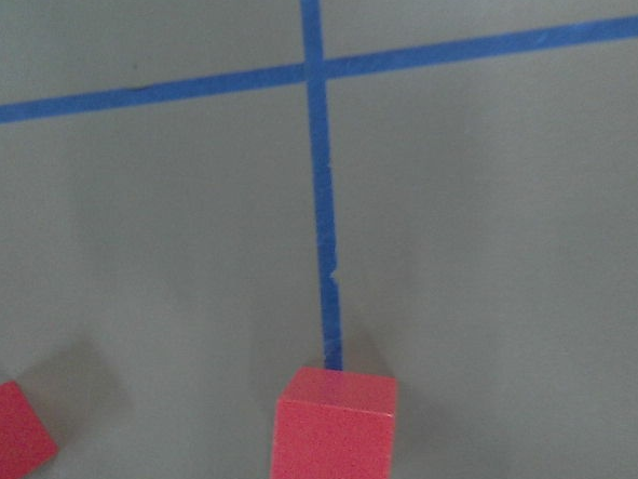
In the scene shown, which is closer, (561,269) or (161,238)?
(561,269)

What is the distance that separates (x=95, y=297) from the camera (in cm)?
26.6

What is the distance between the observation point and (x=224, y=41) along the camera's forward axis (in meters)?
0.250

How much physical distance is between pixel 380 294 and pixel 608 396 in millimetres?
115

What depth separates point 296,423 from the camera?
197mm

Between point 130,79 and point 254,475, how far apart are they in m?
0.213

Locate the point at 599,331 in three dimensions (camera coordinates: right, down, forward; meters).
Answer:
(0.130, 0.043, 0.229)

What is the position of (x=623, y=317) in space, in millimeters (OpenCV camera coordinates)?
(140, 36, 227)

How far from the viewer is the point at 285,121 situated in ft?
0.811

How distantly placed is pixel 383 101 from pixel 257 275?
0.348 feet

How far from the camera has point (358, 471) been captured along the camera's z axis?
0.632ft

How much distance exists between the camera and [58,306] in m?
0.270

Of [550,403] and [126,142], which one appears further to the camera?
[126,142]

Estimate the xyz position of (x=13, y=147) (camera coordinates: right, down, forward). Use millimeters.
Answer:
(-165, -50, 270)

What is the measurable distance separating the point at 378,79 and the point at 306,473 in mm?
178

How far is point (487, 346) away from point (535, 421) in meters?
0.042

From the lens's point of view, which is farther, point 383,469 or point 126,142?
point 126,142

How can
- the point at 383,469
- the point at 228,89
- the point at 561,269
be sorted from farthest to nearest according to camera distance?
the point at 228,89
the point at 561,269
the point at 383,469

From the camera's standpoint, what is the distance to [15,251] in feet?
0.894

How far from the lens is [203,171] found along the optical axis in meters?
0.255

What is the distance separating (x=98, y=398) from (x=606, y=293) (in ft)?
0.854

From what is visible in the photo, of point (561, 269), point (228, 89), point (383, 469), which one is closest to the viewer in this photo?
point (383, 469)

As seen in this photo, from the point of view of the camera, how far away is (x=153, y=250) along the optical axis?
0.854 ft
